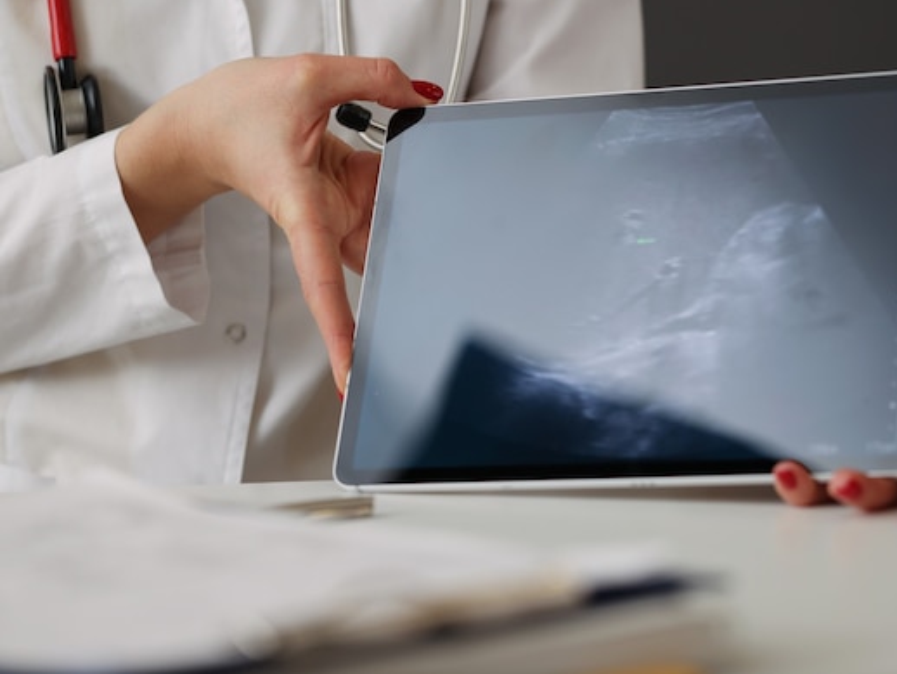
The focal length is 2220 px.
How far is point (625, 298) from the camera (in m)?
0.923
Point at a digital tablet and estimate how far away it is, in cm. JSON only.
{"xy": [677, 285], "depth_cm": 91.5}
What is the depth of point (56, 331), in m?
1.107
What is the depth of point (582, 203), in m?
0.944
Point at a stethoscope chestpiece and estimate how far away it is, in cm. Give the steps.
Position in the image: (71, 106)
Edges: (66, 58), (77, 141)
Span in pixels = √((77 − 66)² + (141 − 58)²) = 84 px
Physical span ≈ 4.2 cm
Depth = focal length × physical span ÷ span in pixels = 2220 × 4.2 ÷ 84 = 111.0 cm
